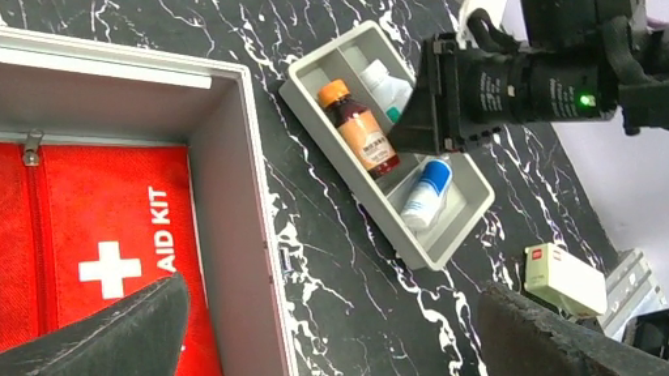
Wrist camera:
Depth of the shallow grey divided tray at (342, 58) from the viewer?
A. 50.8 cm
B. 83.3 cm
A
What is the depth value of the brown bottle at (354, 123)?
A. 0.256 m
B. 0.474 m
B
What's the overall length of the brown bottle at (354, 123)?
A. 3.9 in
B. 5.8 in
A
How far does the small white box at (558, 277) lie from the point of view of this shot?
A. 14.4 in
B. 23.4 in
B
